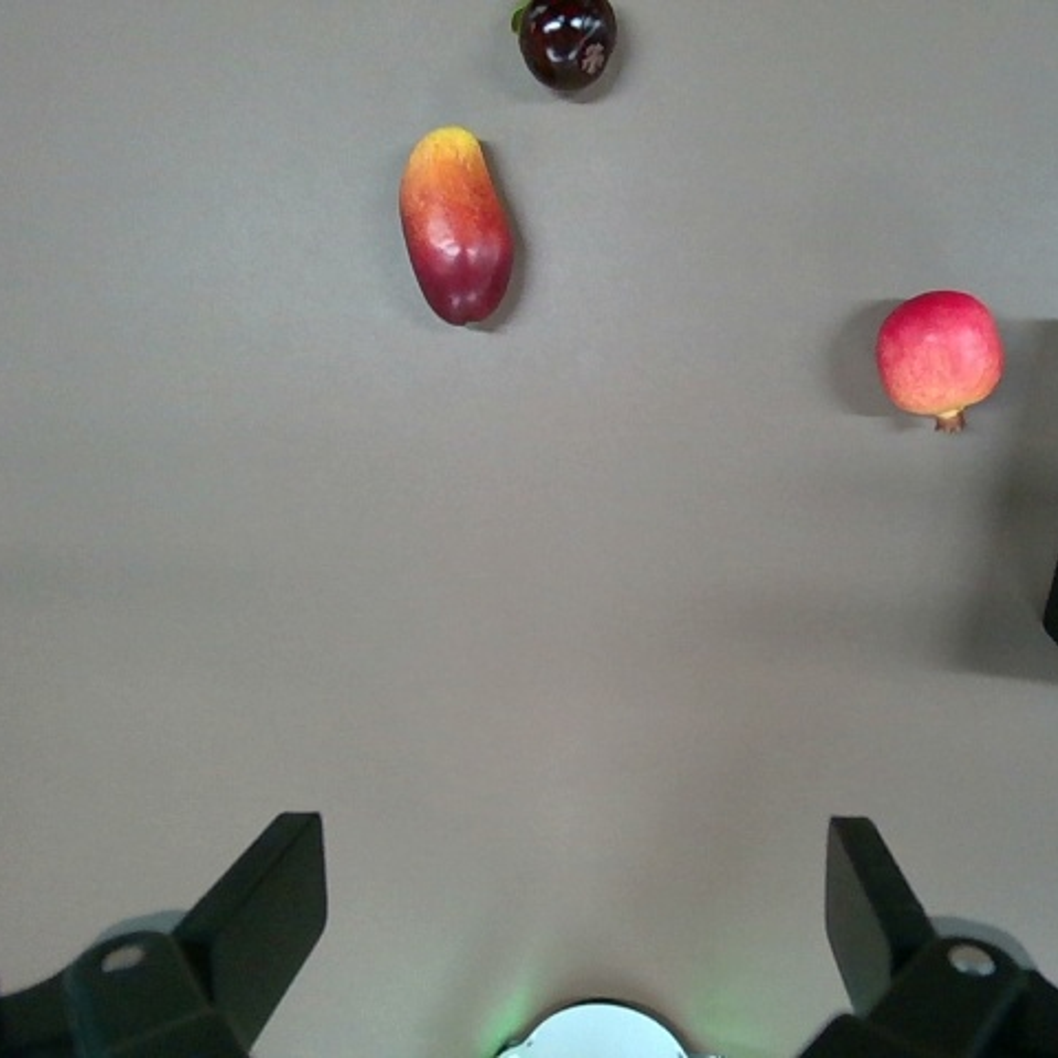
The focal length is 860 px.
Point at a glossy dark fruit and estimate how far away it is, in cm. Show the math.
Position in the image: (565, 34)
Endpoints: (521, 46), (613, 46)
Span in pixels = 613 - 521 = 92 px
Real span ~ 5.6 cm
Depth = focal length * real span / span in pixels = 860 * 5.6 / 92 = 52.3 cm
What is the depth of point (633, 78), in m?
0.555
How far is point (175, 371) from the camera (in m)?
0.619
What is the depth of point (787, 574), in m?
0.620
